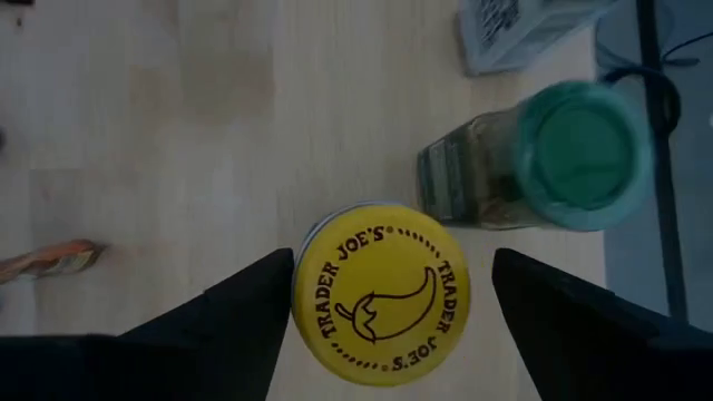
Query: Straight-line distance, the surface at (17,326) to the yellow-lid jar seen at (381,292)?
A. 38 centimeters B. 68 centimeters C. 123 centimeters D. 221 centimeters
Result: A
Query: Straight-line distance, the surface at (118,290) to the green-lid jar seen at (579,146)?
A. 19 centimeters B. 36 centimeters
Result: B
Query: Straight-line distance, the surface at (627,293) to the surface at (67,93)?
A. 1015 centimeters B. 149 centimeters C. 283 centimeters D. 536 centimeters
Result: B
